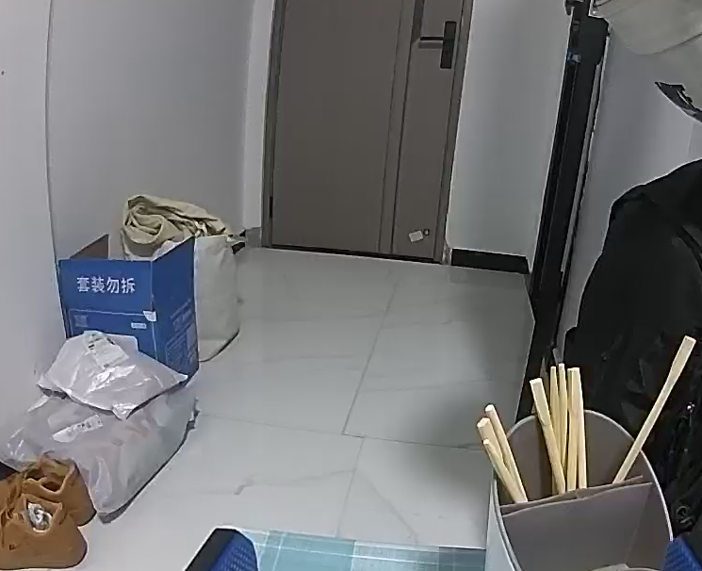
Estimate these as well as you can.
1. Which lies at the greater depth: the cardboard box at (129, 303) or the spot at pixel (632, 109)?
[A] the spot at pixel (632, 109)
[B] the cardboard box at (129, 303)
B
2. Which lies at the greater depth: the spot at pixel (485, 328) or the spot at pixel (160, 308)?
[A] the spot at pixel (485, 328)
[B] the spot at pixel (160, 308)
A
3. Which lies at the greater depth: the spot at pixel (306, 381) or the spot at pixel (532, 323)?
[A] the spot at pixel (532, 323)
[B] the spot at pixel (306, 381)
A
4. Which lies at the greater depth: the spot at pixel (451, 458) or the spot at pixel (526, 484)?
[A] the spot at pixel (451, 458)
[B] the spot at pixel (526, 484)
A
